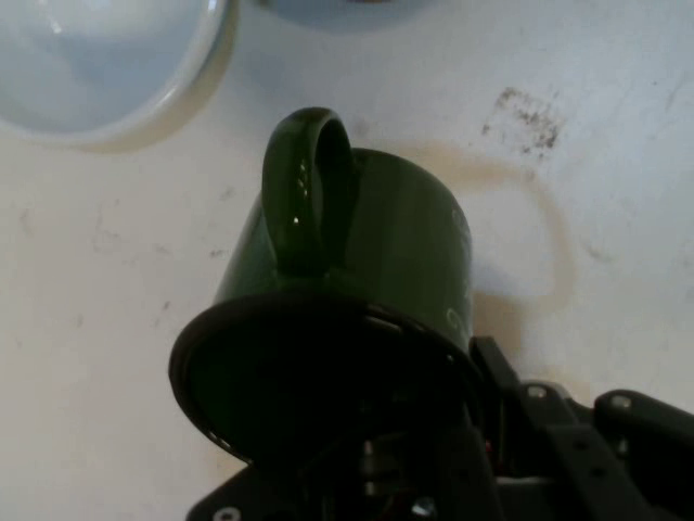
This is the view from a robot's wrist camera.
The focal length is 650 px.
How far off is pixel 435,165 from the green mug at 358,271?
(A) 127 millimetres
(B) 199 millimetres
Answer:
(B) 199 millimetres
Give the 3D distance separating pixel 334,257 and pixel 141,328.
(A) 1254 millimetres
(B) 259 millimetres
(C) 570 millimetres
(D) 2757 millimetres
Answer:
(B) 259 millimetres
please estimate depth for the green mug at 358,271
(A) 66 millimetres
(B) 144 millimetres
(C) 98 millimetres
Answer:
(B) 144 millimetres
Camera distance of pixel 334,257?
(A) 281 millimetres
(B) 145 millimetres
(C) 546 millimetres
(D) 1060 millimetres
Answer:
(B) 145 millimetres
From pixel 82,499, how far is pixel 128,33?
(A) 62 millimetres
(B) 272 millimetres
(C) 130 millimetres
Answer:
(B) 272 millimetres
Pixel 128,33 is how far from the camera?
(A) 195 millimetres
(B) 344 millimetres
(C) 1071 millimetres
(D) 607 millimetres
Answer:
(B) 344 millimetres
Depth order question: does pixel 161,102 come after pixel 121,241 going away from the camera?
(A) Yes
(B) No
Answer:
(B) No
